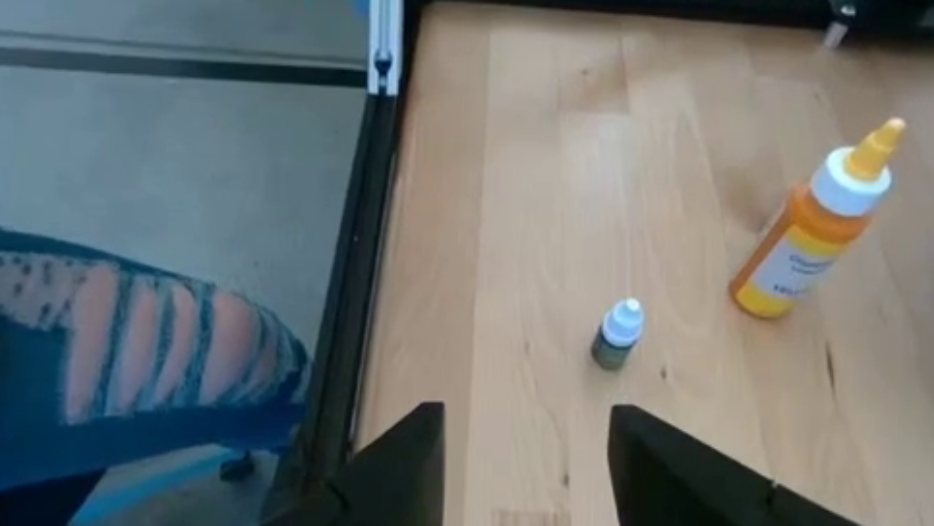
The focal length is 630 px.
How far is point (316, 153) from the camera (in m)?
1.462
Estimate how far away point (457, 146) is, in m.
0.391
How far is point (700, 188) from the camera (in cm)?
38.1
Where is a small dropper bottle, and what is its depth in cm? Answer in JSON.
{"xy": [617, 333], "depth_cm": 28.9}
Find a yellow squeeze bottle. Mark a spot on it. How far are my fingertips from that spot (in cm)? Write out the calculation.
Where the fingertips would meet: at (536, 434), depth ≈ 10.9 cm
Yellow squeeze bottle: at (817, 221), depth ≈ 27.4 cm
Ahead = object depth - fingertip depth = 27.4 - 10.9 = 16.5 cm
Right of the fingertips ≈ 13.9 cm
Down from the fingertips ≈ -6.5 cm
Distance = √(ahead² + right² + down²) = √(16.5² + 13.9² + (-6.5)²) = 22.5 cm
